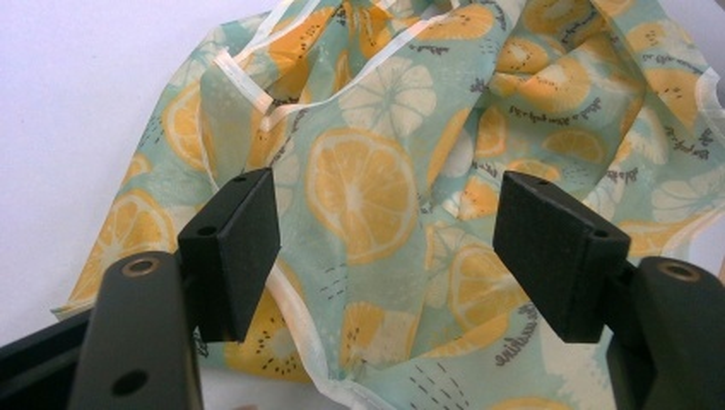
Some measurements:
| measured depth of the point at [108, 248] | 135 mm. |
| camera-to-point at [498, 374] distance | 101 mm. |
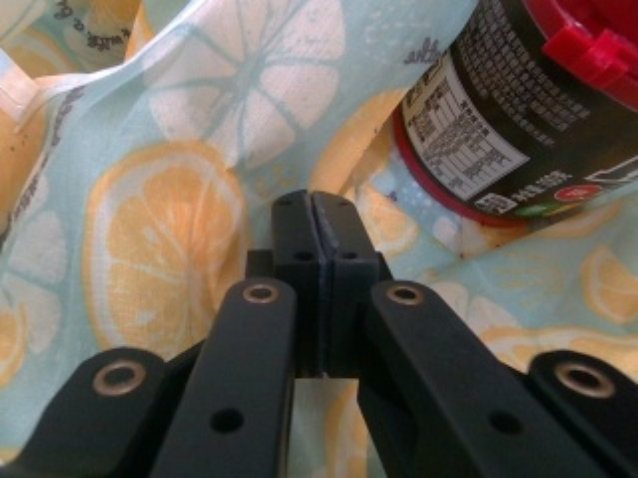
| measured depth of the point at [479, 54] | 94 mm. |
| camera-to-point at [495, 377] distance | 58 mm. |
